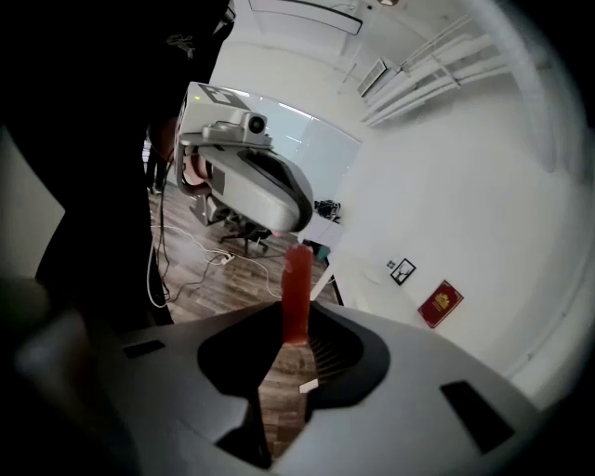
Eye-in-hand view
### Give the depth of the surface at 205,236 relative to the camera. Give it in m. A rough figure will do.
The camera is 1.6 m from the surface at 205,236.

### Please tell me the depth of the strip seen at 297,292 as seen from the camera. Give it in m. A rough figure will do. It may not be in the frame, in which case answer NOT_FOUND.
Looks like 0.1 m.

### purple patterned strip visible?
Nope

